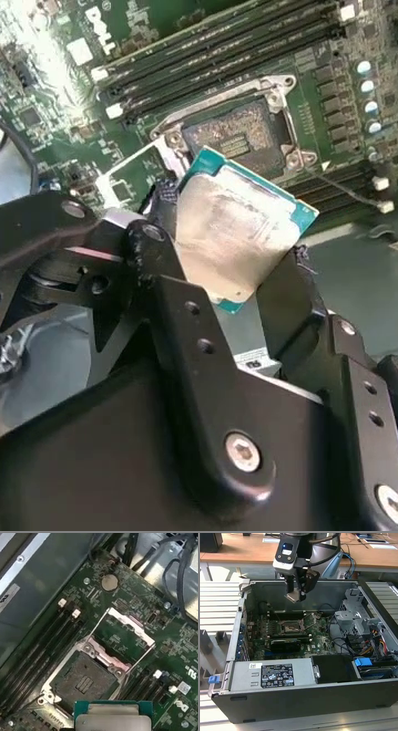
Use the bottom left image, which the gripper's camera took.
the spot at pixel (29,662) camera range: 327 mm
depth at the cpu cover @ (128,621): 327 mm
the spot at pixel (40,620) camera depth: 333 mm
farther item, the spot at pixel (152,728) vs the spot at pixel (21,730): the spot at pixel (21,730)
